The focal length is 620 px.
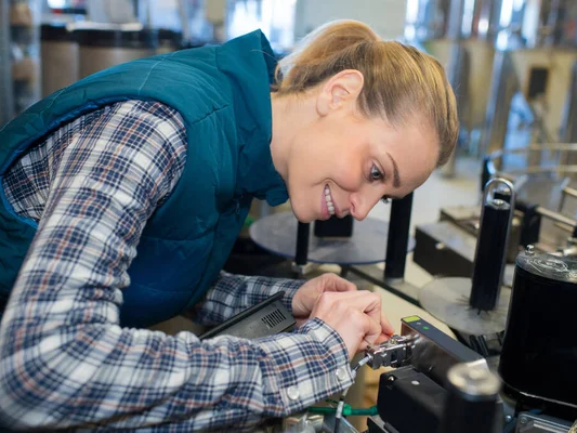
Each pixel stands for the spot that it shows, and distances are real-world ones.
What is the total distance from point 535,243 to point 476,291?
1.25 ft

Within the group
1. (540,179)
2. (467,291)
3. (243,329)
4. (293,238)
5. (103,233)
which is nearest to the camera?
(103,233)

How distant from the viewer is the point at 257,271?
59.6 inches

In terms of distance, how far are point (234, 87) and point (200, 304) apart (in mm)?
408

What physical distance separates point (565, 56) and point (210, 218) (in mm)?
3887

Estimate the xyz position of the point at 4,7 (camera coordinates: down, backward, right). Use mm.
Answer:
(-900, -2663, -1218)

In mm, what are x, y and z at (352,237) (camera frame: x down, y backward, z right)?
(45, -1303, 135)

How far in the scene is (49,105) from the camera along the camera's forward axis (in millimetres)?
759

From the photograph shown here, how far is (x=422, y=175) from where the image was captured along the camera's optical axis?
2.80 feet

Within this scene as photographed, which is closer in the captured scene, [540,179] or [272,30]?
[540,179]

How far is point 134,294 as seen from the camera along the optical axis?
82cm

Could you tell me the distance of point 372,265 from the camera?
4.27ft

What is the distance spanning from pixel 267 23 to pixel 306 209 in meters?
2.97

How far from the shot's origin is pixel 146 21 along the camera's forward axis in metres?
3.08

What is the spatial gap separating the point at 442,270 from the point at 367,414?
64 cm

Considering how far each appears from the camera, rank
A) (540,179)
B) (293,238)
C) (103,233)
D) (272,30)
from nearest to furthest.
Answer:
(103,233) → (293,238) → (540,179) → (272,30)

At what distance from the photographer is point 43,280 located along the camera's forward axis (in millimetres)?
588

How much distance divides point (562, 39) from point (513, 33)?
0.31 metres

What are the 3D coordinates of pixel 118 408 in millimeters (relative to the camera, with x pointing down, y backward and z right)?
(191, -614, -169)

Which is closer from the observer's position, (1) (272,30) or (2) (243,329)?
(2) (243,329)

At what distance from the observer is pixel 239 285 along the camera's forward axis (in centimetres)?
107

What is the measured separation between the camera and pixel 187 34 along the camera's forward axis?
9.93 feet
